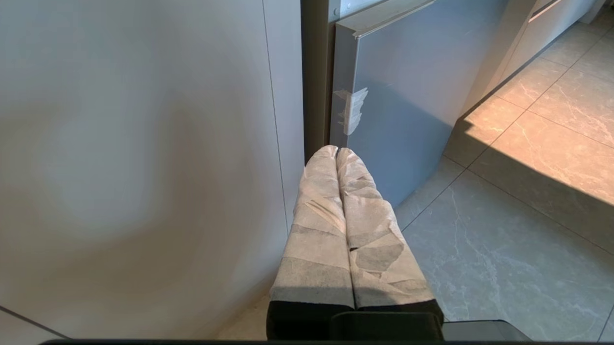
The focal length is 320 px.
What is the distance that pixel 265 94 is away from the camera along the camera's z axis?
513mm

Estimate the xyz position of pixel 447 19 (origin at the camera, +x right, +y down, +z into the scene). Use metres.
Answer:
(0.271, -0.298, 0.628)

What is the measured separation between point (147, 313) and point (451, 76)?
0.871 meters

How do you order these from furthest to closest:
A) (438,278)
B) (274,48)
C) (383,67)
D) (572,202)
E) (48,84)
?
(572,202), (438,278), (383,67), (274,48), (48,84)

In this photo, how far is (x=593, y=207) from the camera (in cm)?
120.8

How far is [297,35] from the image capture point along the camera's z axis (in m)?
0.494

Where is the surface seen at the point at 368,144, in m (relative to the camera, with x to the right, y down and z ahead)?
(0.130, -0.060, 0.697)

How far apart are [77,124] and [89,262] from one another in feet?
0.706

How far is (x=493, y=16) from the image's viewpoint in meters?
0.800

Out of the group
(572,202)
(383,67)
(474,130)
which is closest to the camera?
(383,67)

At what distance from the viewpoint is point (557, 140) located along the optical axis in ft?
4.739

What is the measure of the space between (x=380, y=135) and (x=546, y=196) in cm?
94.6

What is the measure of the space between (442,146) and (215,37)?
96.1cm

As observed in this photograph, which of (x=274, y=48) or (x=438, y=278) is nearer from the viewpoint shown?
(x=274, y=48)

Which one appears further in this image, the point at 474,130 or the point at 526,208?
the point at 474,130

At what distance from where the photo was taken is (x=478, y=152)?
1403 millimetres

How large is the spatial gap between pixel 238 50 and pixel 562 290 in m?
1.186

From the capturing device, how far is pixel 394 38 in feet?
1.751

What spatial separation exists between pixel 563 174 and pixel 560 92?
2.063ft

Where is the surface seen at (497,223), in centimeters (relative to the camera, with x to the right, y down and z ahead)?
(69.0, 18.4, 116.8)

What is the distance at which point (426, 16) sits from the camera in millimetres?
566

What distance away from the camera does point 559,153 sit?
1.393m

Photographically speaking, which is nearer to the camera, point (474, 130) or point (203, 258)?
point (203, 258)
